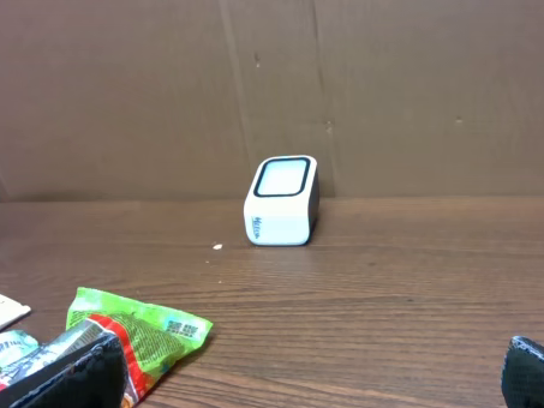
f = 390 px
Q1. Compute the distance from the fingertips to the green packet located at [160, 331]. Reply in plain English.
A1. The green packet located at [160, 331] sits 30.7 cm from the gripper's fingertips.

